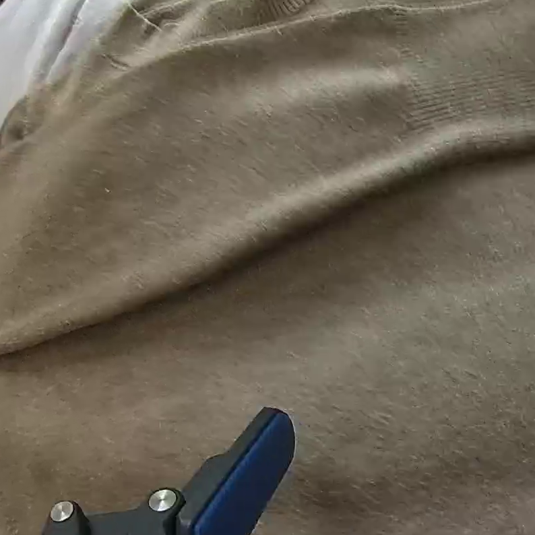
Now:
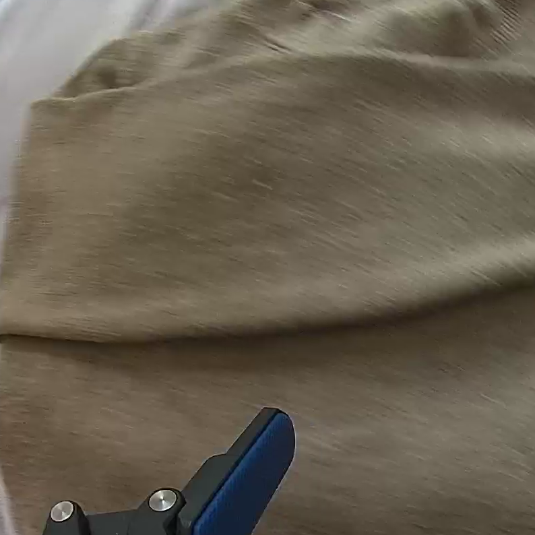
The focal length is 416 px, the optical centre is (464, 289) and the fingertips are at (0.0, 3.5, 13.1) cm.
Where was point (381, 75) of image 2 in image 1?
[192, 64]
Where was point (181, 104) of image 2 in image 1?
[58, 139]
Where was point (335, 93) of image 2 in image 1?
[157, 93]
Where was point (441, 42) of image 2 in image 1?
[250, 14]
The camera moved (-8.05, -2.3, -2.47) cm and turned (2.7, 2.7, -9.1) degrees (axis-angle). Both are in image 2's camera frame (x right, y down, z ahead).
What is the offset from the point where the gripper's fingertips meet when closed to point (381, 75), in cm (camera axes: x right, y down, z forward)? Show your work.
Match in image 1: (192, 64)
Lens distortion: too large to triangulate
Depth by eye ≈ 17.4 cm
Right of the camera ≈ -3.9 cm
Down from the camera ≈ -10.0 cm
From the fingertips = (right, down, depth) − fingertips = (-3.9, -10.0, 17.4) − (0.0, 3.5, 13.1) = (-3.9, -13.5, 4.3) cm
Between the fingers? no
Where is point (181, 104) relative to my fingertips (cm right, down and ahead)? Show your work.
Match in image 1: (58, 139)
Lens distortion: too large to triangulate
Depth by eye ≈ 15.7 cm
Right of the camera ≈ -14.2 cm
Down from the camera ≈ -9.3 cm
From the fingertips = (right, down, depth) − fingertips = (-14.2, -9.3, 15.7) − (0.0, 3.5, 13.1) = (-14.2, -12.8, 2.6) cm
Between the fingers? no
